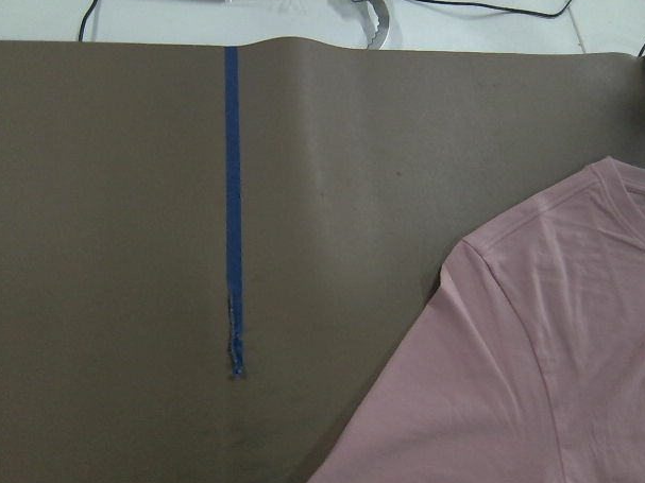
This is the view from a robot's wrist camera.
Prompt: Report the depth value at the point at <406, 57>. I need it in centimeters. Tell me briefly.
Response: Roughly 40.6 cm from the viewpoint.

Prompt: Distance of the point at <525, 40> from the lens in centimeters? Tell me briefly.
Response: 57.7 cm or so.

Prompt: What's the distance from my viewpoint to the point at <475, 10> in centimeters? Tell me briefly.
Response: Looks like 58.4 cm.

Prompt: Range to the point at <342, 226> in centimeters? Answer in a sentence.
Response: The depth is 34.3 cm.

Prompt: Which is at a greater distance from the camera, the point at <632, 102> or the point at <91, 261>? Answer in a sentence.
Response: The farther one is the point at <632, 102>.

